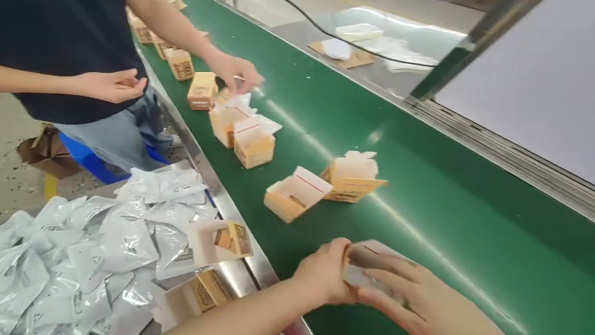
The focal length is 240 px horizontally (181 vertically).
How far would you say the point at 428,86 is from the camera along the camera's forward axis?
0.760m

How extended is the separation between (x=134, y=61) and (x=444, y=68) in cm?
78.2

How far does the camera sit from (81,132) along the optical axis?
51.1cm

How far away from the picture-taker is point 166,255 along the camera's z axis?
44.6 centimetres

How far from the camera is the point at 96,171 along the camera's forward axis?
0.901 m

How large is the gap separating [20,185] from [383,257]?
6.844 feet

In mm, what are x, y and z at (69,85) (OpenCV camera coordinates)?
(-406, -190, 307)

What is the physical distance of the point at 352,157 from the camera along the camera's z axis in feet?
1.640

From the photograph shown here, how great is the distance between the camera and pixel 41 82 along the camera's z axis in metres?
0.284

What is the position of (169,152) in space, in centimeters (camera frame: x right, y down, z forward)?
(-83.1, -11.0, 142.5)

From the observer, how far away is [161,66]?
0.810 m

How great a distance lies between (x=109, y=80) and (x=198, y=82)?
35.3cm

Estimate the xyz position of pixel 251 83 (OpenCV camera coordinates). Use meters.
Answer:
(-0.087, -0.229, 0.458)

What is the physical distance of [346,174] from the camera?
1.680 ft

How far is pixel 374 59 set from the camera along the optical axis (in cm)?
94.3
